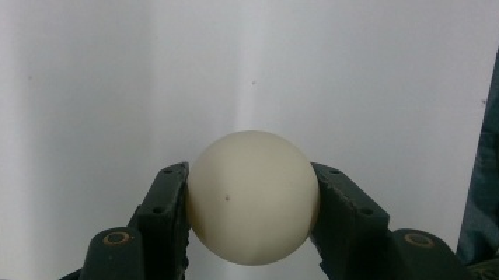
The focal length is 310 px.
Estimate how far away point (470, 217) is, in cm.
28.1
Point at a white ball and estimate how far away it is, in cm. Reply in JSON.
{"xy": [253, 196], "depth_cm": 7.2}
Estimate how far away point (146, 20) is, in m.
0.168
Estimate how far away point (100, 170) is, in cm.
18.7
